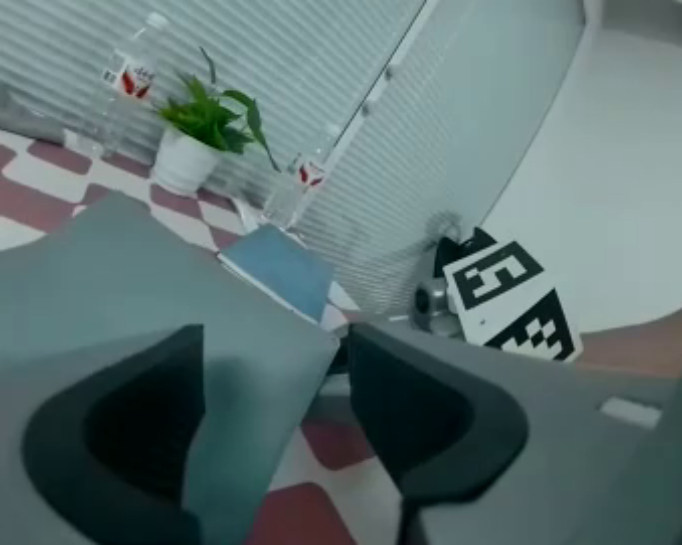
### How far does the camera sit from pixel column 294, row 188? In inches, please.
21.3 in

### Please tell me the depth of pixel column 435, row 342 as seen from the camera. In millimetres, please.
87 mm

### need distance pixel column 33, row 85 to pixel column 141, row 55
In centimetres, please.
21.0 cm

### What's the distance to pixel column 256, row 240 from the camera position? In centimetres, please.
45.8 cm

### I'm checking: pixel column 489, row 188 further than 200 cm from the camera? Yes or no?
no

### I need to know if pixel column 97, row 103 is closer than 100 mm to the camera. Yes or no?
no

